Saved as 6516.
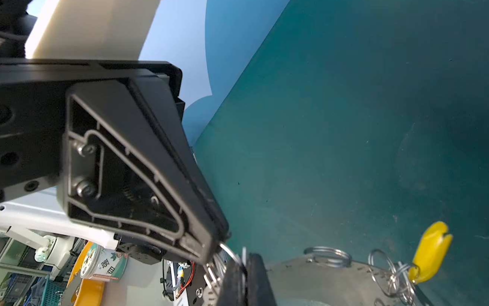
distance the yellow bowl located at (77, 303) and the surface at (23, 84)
78.3 cm
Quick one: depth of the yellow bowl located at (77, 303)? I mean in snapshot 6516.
68.1 cm
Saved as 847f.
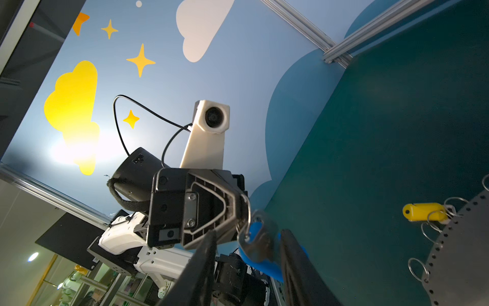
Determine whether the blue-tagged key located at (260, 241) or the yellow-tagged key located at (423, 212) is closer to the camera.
the blue-tagged key
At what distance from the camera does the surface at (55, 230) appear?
66.5 cm
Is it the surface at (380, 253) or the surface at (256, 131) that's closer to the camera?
the surface at (380, 253)
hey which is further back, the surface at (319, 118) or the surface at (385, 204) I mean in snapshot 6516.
the surface at (319, 118)
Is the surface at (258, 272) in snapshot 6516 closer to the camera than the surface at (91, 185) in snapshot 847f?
yes
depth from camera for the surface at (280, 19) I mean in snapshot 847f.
68.7 cm
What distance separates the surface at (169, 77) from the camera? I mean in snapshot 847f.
66.1 cm
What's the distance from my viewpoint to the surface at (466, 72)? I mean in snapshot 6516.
25.7 cm
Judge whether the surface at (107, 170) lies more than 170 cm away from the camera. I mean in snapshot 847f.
no
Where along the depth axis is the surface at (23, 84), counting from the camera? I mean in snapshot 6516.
8.7 cm
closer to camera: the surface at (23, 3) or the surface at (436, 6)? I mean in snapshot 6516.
the surface at (23, 3)
